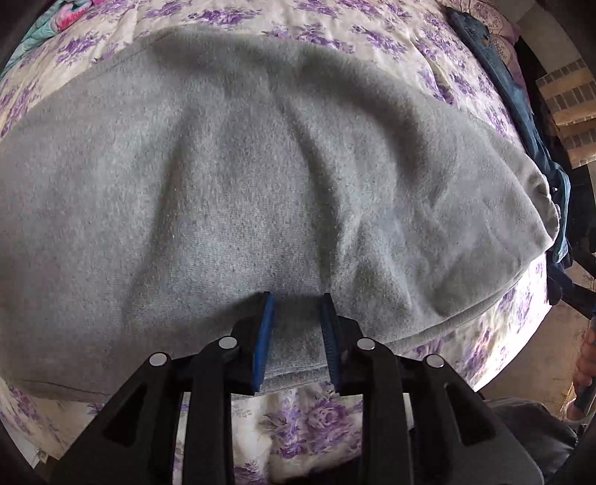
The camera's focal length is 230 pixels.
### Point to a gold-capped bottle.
Not in frame.

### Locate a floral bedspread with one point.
(x=308, y=414)

